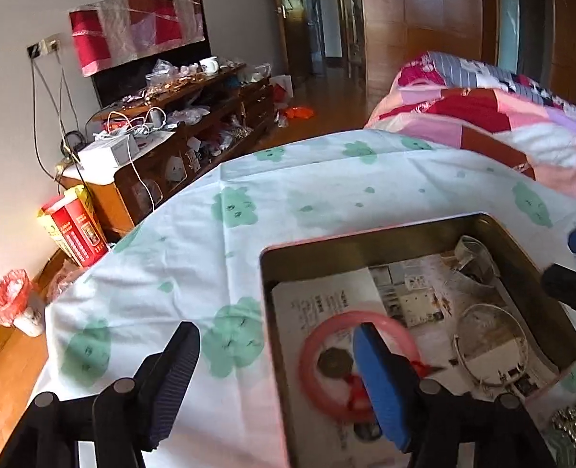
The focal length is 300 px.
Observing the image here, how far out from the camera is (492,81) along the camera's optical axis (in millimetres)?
895

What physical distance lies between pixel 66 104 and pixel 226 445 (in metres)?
1.47

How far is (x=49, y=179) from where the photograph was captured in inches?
39.41

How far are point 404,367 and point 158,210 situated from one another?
305 millimetres

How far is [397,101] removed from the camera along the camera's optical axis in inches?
35.40

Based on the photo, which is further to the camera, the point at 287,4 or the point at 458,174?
the point at 287,4

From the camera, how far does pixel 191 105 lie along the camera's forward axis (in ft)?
4.87

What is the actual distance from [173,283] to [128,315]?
0.05 m

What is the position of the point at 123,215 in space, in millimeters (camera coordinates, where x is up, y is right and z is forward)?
(83, -659, 1056)

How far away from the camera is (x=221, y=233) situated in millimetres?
278

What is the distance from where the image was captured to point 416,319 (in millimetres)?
193

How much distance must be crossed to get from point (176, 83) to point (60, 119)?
0.58m

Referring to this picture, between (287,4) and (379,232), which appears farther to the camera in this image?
(287,4)

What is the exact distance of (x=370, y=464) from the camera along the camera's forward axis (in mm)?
121

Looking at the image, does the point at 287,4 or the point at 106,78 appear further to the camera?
the point at 287,4

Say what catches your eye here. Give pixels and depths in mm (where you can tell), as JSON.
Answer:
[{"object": "silver bangle", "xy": [492, 351]}, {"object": "pink bangle", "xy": [310, 351]}, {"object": "open metal tin", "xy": [411, 227], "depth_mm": 206}]

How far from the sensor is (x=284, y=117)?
85.39 inches

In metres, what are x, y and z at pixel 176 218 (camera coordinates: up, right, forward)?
(0.017, -0.117, 0.295)
